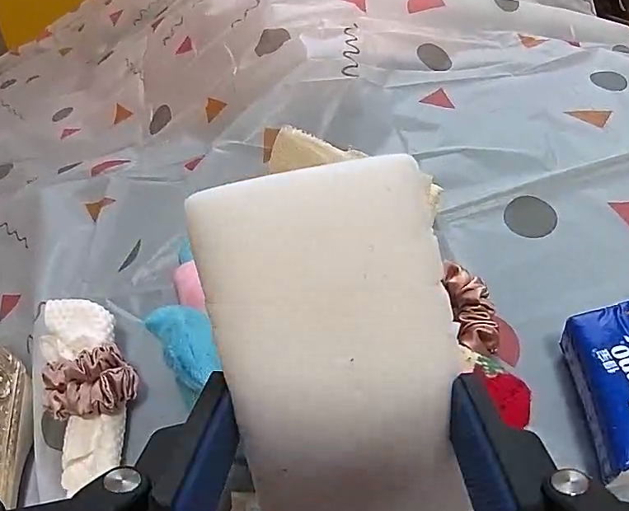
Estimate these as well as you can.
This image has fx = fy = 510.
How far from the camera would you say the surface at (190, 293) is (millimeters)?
About 236 millimeters.
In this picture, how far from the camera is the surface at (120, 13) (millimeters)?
About 675 millimeters.
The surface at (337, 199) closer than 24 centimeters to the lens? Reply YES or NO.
YES.
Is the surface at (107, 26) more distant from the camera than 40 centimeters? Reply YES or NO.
YES.
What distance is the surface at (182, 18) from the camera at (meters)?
About 0.488 meters.
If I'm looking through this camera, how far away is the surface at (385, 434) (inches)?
About 4.3 inches.
